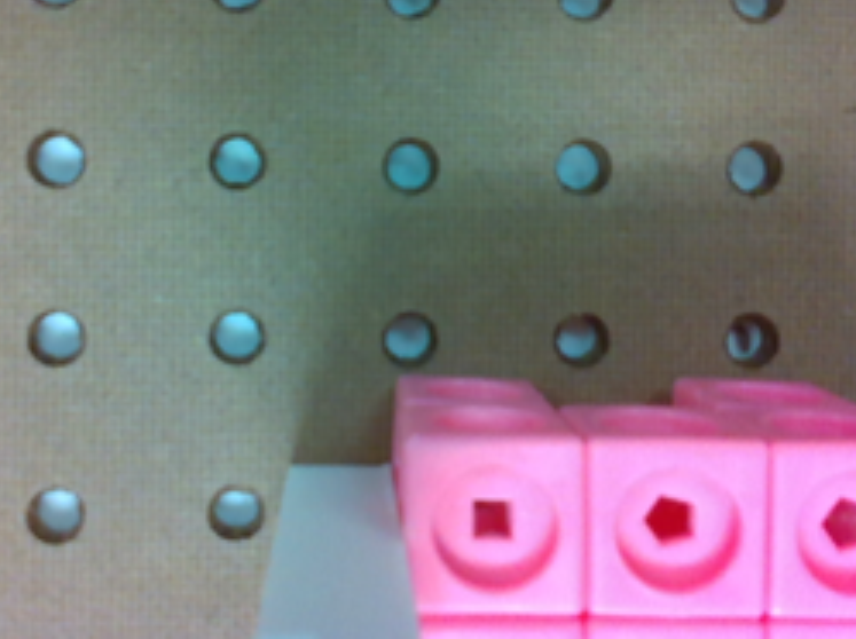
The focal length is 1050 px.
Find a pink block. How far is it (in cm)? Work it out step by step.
Location: (675, 475)
Edge pixels: (589, 511), (764, 511)
Size in pixels = 764 − 589 = 175 px
Real size ≈ 1.9 cm
Depth = focal length × real size ÷ size in pixels = 1050 × 1.9 ÷ 175 = 11.4 cm
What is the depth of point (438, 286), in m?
0.15
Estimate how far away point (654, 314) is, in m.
0.16
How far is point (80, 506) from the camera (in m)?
0.15
